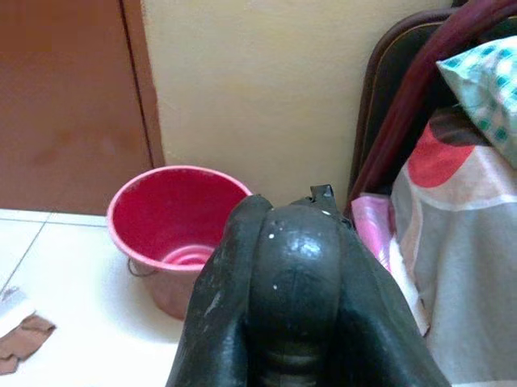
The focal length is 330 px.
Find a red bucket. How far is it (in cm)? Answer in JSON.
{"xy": [174, 234], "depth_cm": 83.2}
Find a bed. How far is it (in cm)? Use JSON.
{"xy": [460, 241], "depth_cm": 41.1}
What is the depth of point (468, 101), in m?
0.437
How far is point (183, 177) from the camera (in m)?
0.751
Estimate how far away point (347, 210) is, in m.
0.715
